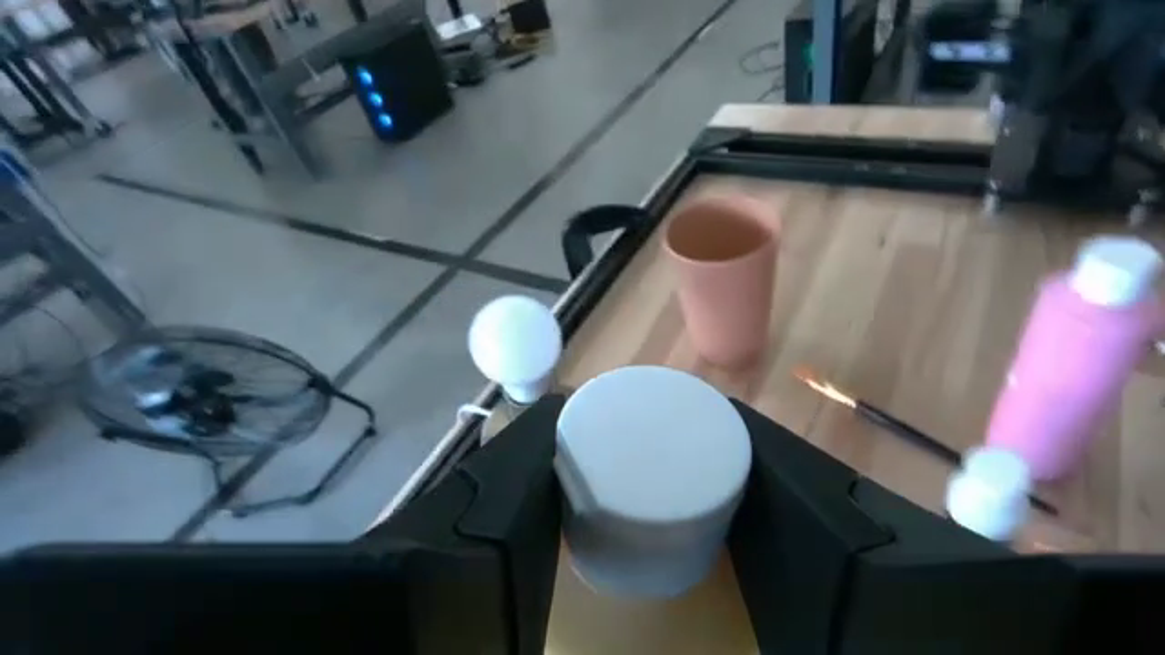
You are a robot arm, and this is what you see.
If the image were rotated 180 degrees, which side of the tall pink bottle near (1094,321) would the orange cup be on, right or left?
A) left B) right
B)
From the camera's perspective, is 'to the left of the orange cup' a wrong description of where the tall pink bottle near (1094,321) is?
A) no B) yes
B)
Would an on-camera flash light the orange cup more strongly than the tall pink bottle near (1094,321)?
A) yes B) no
B)
